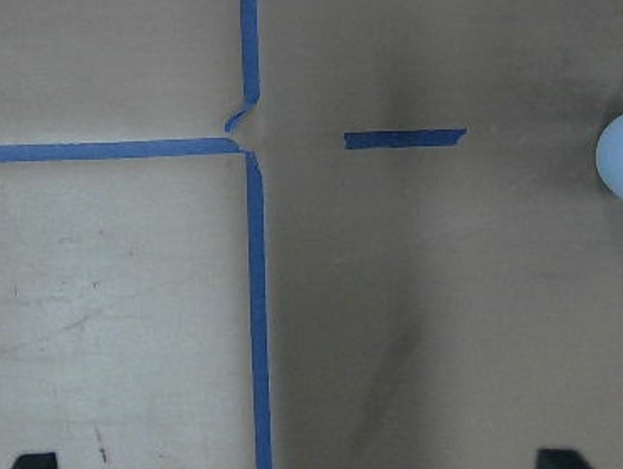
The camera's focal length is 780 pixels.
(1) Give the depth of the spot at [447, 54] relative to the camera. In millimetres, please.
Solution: 472mm
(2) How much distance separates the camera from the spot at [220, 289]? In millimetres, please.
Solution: 485mm
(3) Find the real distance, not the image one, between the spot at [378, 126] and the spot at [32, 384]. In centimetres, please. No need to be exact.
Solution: 27cm
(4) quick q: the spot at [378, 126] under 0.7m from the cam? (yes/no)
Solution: Yes
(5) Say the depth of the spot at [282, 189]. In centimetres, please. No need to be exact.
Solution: 48cm
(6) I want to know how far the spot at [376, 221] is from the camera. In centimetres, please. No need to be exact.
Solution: 49cm
